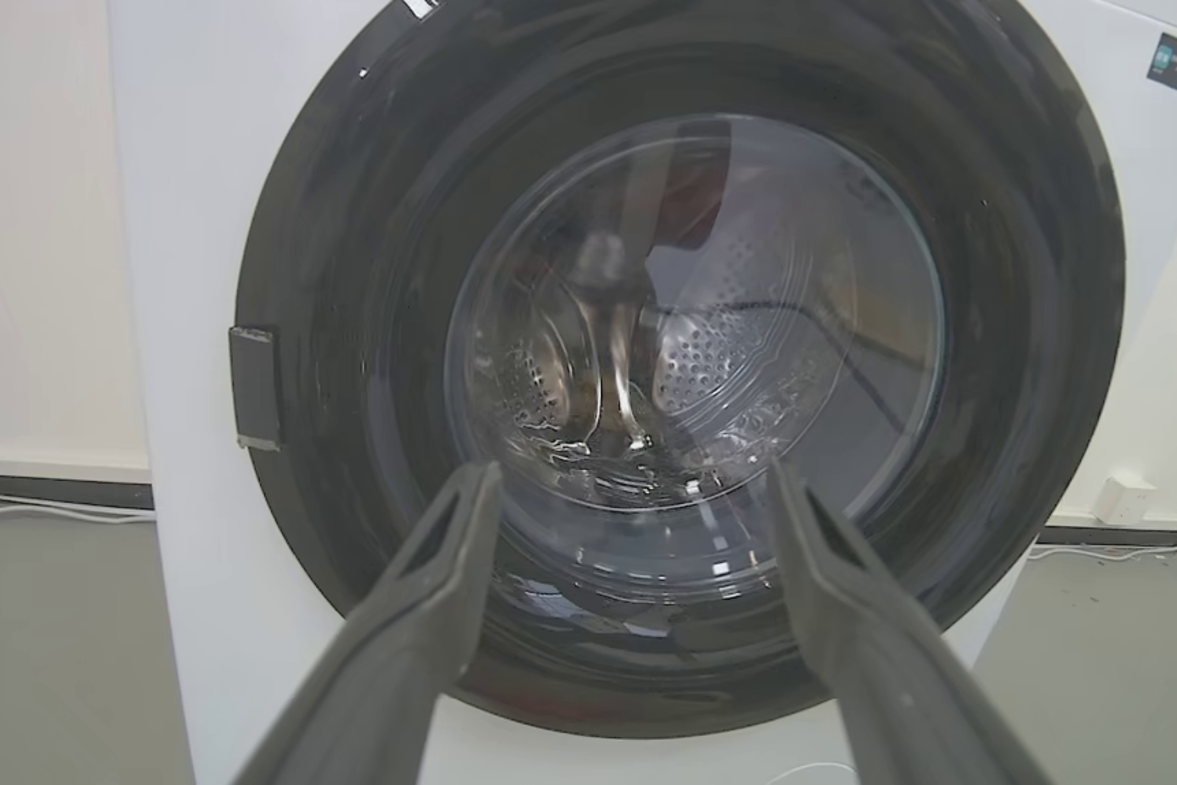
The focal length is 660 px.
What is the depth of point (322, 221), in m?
0.29
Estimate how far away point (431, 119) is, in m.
0.29
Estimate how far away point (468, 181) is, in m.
0.31
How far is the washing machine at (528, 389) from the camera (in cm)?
36.3
